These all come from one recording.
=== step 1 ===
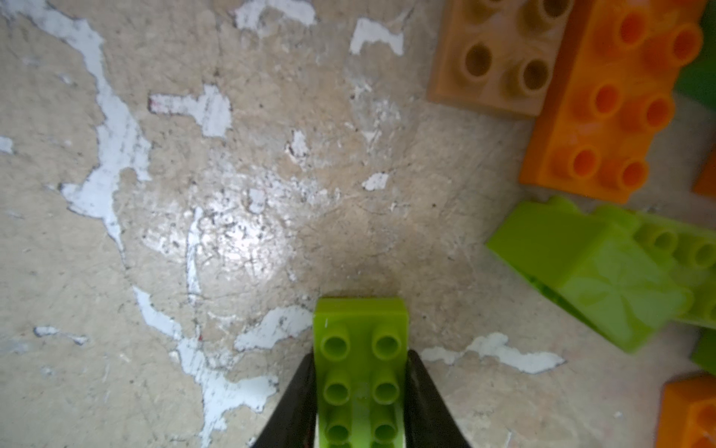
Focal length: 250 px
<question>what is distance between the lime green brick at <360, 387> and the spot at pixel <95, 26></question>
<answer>5.0 in</answer>
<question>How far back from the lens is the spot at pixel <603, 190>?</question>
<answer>3.1 in</answer>
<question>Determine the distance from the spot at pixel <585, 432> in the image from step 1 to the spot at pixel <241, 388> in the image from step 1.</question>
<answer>6.0 in</answer>
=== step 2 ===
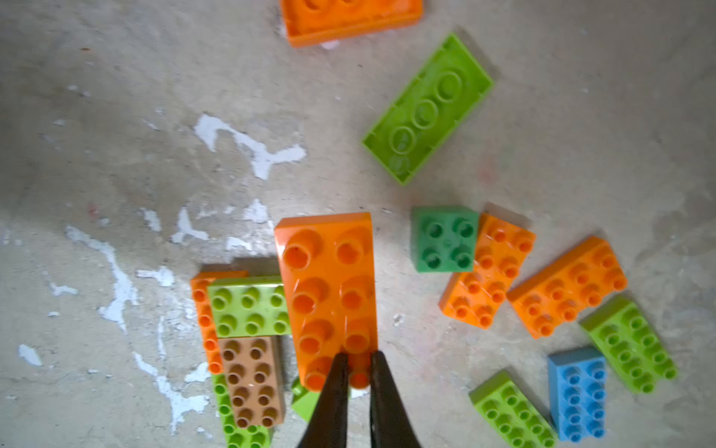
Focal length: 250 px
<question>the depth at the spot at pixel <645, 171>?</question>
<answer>5.8 in</answer>
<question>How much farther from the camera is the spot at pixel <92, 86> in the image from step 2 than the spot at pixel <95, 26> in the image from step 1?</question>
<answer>2.6 in</answer>
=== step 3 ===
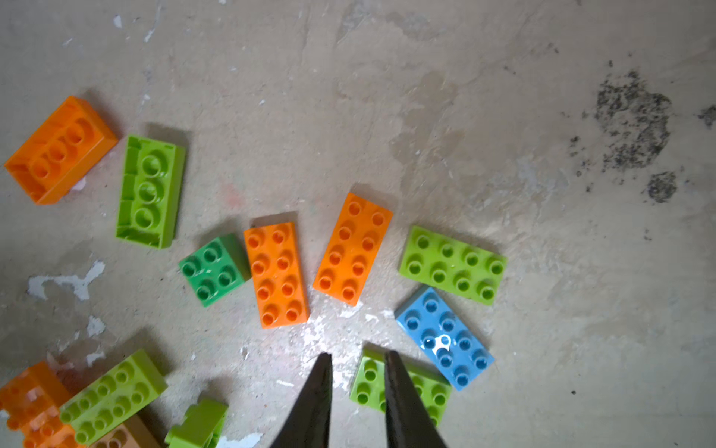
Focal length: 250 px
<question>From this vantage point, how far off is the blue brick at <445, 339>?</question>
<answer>6.6 in</answer>
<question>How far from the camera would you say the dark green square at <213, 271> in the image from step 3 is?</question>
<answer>6.2 in</answer>
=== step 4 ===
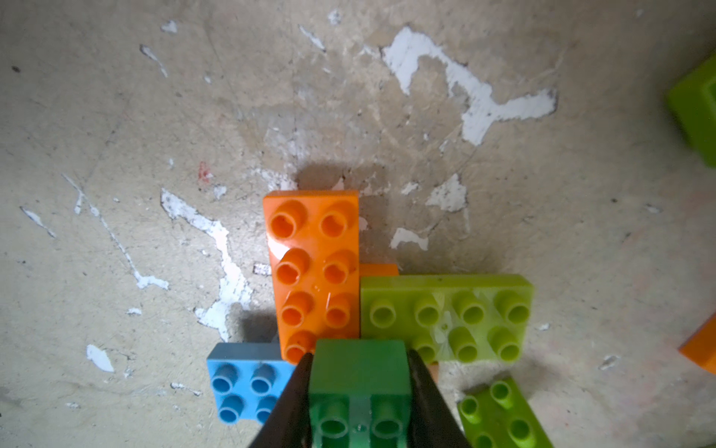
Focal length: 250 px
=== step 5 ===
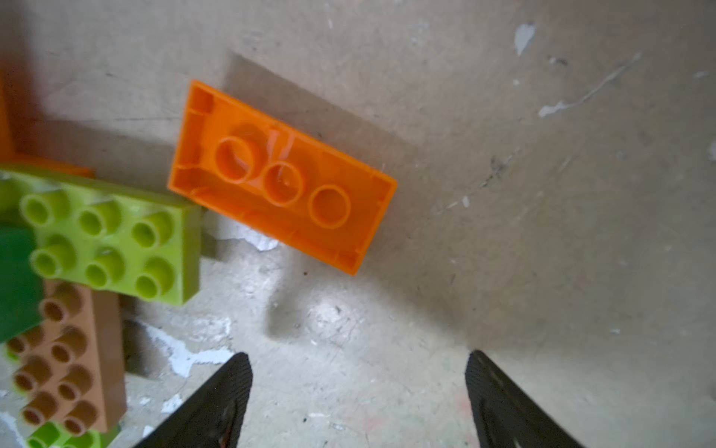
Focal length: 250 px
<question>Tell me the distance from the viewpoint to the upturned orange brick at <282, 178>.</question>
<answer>3.2 in</answer>
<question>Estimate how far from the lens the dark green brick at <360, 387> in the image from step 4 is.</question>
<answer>3.1 in</answer>
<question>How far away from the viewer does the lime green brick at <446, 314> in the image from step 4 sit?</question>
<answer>3.7 in</answer>
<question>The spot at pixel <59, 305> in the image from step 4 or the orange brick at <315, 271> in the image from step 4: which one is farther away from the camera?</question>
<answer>the spot at pixel <59, 305> in the image from step 4</answer>
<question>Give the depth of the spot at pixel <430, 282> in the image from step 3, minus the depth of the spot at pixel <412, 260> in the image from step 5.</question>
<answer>2.7 in</answer>
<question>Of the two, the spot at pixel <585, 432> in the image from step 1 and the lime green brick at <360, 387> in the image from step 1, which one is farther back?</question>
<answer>the spot at pixel <585, 432> in the image from step 1</answer>
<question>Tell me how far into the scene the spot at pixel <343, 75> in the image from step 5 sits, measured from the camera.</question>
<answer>3.2 in</answer>
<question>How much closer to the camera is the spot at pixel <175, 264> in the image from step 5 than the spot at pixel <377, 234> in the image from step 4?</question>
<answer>1.0 in</answer>
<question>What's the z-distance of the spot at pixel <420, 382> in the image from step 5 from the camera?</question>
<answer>4.3 in</answer>
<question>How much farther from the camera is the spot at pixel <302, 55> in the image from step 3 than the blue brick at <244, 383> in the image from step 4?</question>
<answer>2.3 in</answer>
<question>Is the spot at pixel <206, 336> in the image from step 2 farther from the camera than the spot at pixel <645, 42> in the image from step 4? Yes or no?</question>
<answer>yes</answer>
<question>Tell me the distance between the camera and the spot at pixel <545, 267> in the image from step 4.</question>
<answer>4.2 in</answer>
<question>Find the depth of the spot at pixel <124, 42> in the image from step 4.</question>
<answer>3.5 in</answer>
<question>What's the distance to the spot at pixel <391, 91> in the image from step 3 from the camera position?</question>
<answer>6.5 in</answer>
